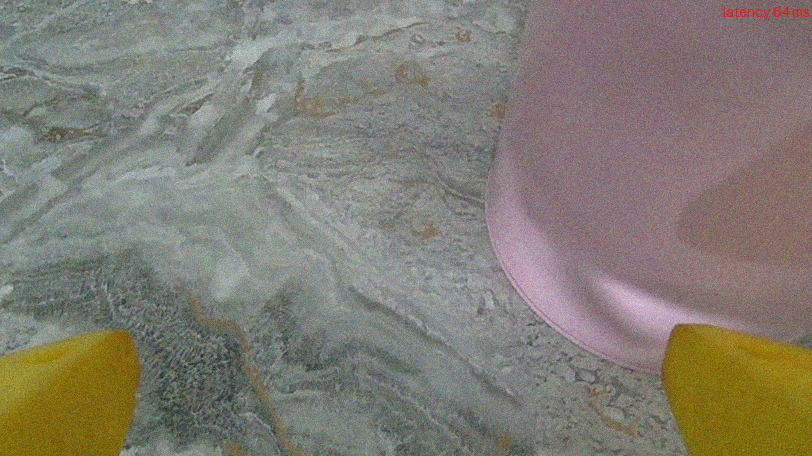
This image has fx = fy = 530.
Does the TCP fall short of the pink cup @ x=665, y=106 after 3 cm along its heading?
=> nope
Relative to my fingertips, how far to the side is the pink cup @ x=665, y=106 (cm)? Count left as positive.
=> -4.4
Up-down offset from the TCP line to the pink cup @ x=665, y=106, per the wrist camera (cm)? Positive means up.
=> 4.2
